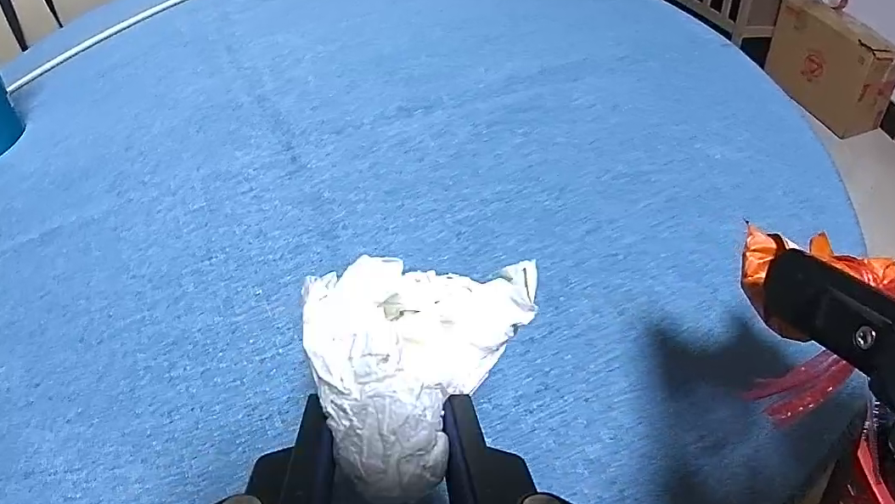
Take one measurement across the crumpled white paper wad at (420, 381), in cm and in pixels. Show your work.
Real size ~ 5.2 cm
Opposite edges: (420, 271), (420, 497)
Size in the image = 497 - 271 = 226 px
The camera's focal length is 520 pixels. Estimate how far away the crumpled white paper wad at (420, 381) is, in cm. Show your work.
Depth = focal length * real size / size in the image = 520 * 5.2 / 226 = 12.0 cm
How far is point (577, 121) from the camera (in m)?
0.289
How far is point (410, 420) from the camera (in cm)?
10.8
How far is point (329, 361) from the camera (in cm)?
11.0
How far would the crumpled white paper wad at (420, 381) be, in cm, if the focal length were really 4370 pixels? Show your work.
Depth = focal length * real size / size in the image = 4370 * 5.2 / 226 = 100.5 cm
